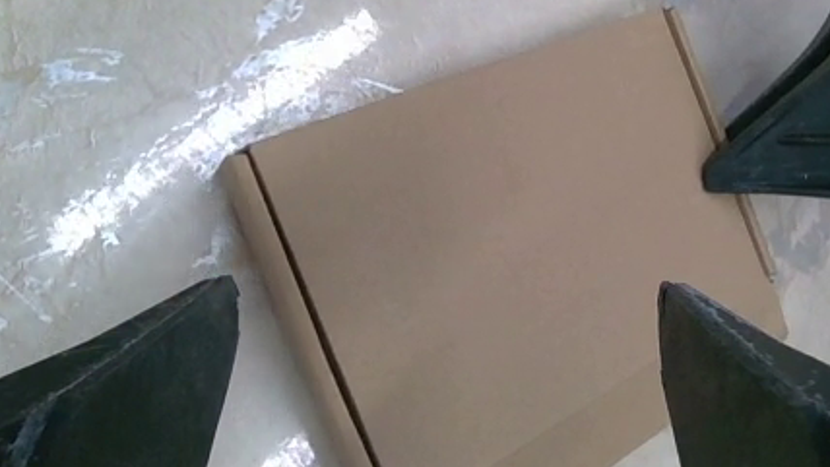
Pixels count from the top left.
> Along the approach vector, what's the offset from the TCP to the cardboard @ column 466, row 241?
about 8.0 cm
